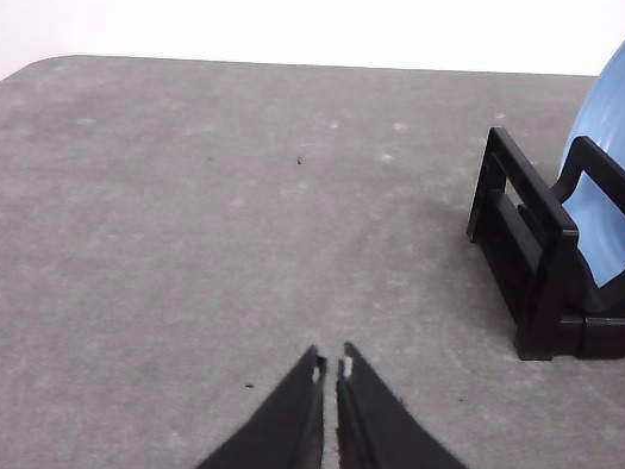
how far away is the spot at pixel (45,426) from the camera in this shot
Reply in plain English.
About 9.5 inches.
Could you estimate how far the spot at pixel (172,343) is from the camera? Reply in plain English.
The camera is 11.2 inches from the spot at pixel (172,343).
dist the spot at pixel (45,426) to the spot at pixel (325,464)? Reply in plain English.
They're about 4.8 inches apart.
